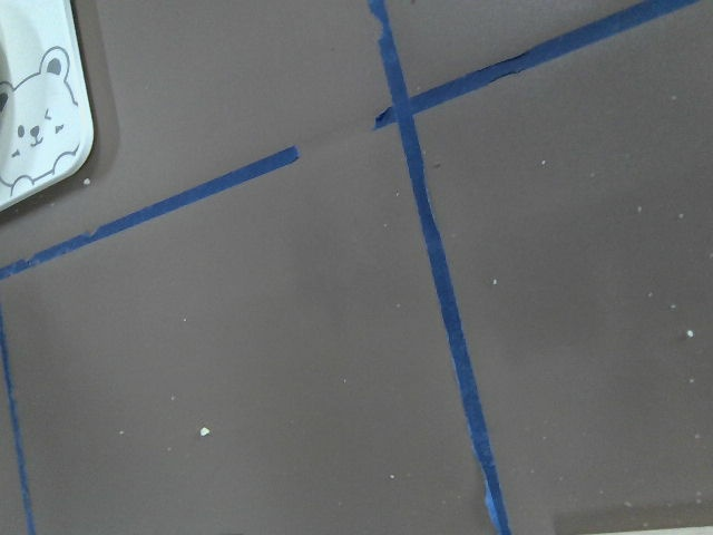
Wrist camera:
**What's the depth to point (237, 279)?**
34.6 centimeters.

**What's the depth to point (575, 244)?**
26.1 centimeters.

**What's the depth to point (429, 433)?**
29.2 centimeters.

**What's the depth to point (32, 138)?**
42.7 centimeters.

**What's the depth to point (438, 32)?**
29.0 centimeters.

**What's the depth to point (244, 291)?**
34.4 centimeters.

